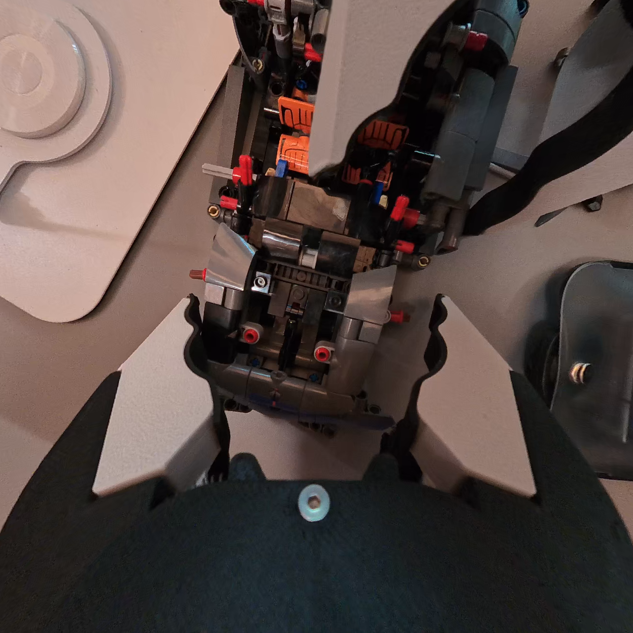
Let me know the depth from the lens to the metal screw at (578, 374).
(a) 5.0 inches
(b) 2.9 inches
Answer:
(a)
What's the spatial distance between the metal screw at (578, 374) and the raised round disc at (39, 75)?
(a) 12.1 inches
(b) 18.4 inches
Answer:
(a)
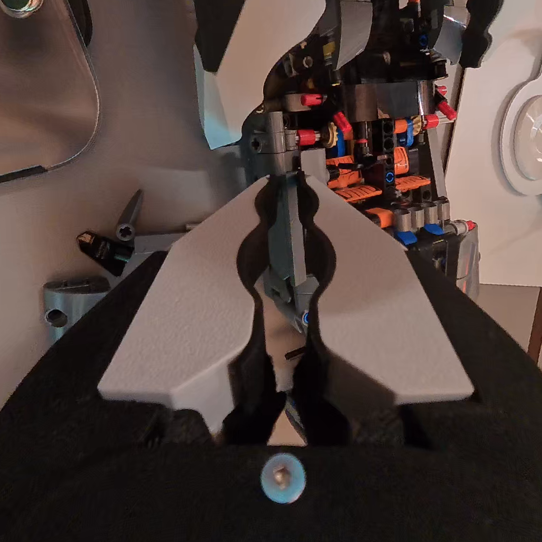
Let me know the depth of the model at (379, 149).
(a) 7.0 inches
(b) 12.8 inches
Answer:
(a)
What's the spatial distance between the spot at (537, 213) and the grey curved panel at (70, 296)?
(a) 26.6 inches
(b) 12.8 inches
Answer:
(b)
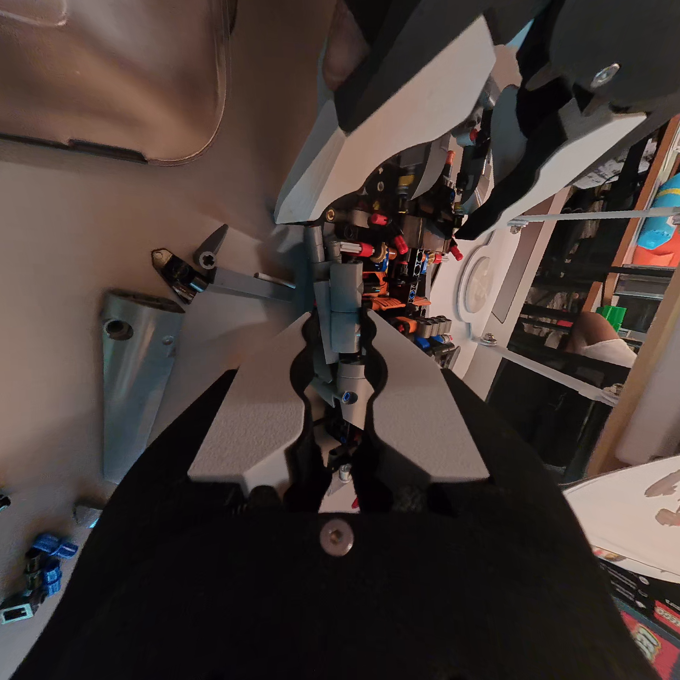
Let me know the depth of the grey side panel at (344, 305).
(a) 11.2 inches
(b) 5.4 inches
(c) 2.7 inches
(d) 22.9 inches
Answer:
(b)
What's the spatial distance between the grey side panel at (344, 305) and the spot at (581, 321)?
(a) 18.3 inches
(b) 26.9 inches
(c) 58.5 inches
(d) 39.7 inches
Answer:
(c)
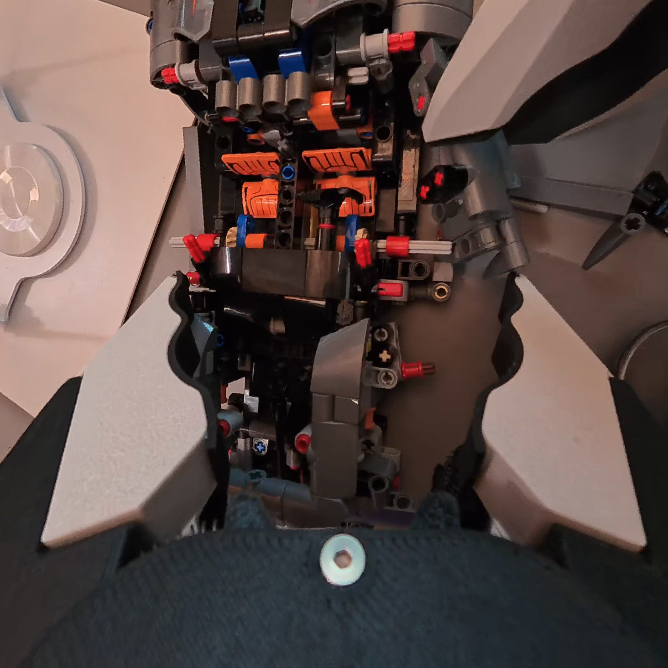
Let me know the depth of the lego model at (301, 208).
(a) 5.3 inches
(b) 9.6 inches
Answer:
(a)
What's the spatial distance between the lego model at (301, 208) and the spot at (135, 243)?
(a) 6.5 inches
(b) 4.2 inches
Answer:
(b)
